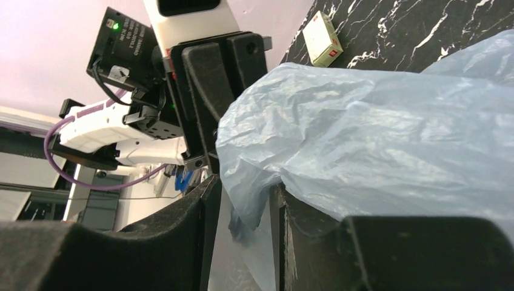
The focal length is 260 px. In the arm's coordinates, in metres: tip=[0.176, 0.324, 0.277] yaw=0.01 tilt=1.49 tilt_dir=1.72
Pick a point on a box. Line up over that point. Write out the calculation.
Box: pixel (322, 40)
Spot straight below the gripper: (467, 230)
Error right in the image ~ -0.090 m
Error up in the image ~ 0.369 m
Image right, in the arm's axes = (cos(yaw), sin(yaw)) = (cos(0.01), sin(0.01)) = (1.000, 0.010)
Image up, in the arm's axes = (-sin(yaw), cos(yaw)) = (-0.010, 1.000)
Move = error right * image right + error up * image up = -0.090 * (1.000, 0.010) + 0.369 * (-0.010, 1.000) = (-0.094, 0.368) m
Goal = tip + move = (0.176, 0.324) + (-0.094, 0.368) = (0.082, 0.692) m
Distance to move = sqrt((-0.094)**2 + 0.368**2) = 0.380 m
Lined up already (within 0.02 m)? 0.380 >= 0.02, so no
